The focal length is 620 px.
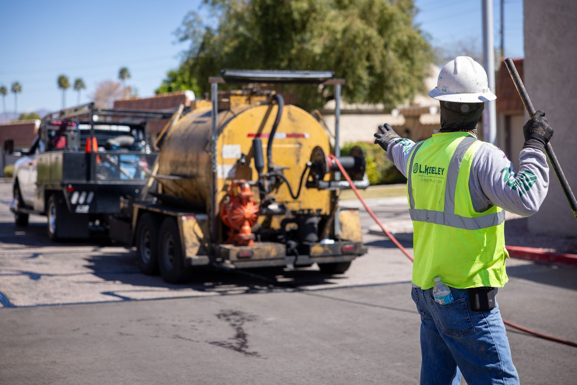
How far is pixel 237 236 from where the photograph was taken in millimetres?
8023

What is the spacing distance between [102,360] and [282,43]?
19.1m

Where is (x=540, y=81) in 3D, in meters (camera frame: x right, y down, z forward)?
(4.85, -2.13, 12.04)

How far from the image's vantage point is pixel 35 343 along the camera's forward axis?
5.71 m

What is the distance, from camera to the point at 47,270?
9.46 m

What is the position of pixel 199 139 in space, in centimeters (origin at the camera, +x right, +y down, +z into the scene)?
(-125, -75, 878)

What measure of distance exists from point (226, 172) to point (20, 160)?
9.65 meters

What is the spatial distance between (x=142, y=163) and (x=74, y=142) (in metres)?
1.75

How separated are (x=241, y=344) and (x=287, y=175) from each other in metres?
3.45

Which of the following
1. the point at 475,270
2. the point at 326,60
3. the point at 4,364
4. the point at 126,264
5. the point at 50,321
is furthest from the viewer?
the point at 326,60

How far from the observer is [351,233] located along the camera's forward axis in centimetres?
903

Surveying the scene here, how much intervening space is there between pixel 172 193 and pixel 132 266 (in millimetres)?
1385

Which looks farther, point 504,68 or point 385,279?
point 504,68

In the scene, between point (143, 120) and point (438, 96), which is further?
point (143, 120)

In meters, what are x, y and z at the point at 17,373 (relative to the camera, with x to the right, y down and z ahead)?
(-2.13, 1.42, 4.91)

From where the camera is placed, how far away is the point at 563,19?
38.0 feet

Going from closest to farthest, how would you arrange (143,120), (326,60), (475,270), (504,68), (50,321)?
(475,270) < (50,321) < (143,120) < (504,68) < (326,60)

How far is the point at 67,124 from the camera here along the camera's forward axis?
45.2 feet

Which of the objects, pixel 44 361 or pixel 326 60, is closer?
pixel 44 361

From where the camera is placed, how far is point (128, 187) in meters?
12.1

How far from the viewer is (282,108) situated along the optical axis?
8.64 meters

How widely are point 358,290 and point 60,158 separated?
687 centimetres

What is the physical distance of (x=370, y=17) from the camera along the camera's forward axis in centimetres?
2403
